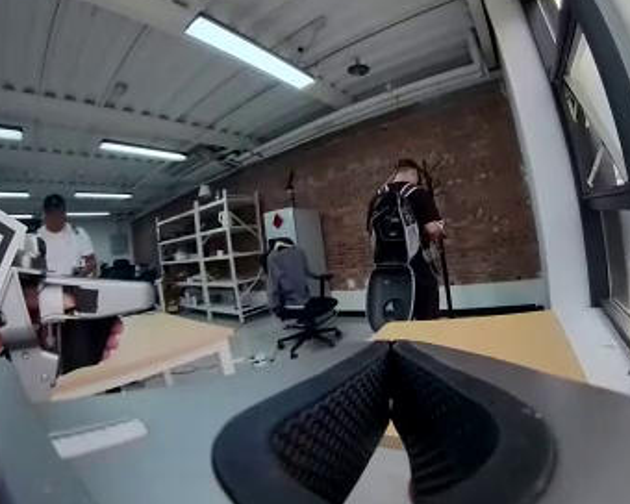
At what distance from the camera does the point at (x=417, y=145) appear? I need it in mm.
around 2877 mm
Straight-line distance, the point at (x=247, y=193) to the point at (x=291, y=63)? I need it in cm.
around 306.0 cm
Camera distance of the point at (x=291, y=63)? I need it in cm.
around 206.3 cm
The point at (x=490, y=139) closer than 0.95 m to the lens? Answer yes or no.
no
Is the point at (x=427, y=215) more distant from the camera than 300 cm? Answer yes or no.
no
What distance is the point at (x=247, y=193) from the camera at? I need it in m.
around 4.924 m
